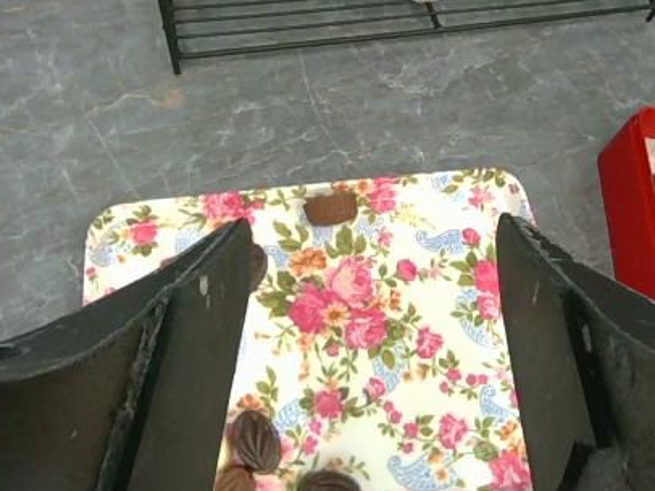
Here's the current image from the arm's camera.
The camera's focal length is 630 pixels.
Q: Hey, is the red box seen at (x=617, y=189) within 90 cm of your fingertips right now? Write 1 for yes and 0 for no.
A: 1
